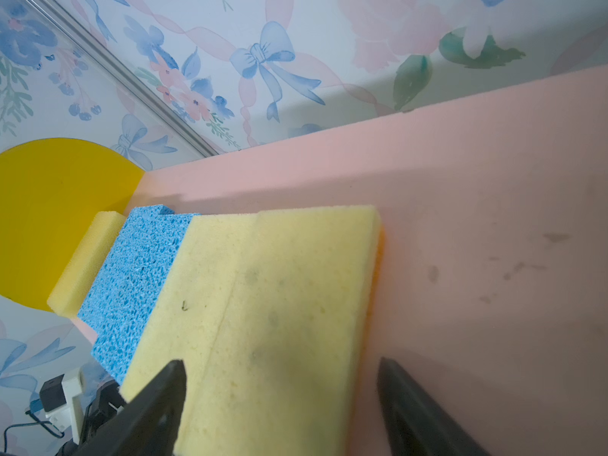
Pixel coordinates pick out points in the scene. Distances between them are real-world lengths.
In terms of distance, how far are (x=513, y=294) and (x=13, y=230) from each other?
1.363ft

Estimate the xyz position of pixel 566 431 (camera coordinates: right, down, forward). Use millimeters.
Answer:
(72, 53, 78)

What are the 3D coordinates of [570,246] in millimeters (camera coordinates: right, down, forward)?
(89, 6, 94)

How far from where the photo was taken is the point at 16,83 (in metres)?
0.469

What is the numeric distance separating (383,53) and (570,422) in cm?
39.9

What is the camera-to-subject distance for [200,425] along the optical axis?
11.0 centimetres

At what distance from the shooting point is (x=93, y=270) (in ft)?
0.838

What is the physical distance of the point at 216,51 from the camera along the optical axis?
46.8 cm

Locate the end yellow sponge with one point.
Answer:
(292, 295)

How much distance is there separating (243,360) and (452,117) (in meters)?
0.152

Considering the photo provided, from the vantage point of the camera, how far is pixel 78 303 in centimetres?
24.5

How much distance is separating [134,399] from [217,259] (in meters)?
0.090

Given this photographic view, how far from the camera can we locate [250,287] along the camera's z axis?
5.04 inches

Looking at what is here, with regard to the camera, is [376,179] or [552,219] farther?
[376,179]

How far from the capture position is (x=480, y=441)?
84mm

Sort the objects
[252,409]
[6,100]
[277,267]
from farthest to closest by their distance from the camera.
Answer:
1. [6,100]
2. [277,267]
3. [252,409]

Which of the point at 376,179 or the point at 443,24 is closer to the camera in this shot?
the point at 376,179

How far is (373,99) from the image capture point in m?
0.432
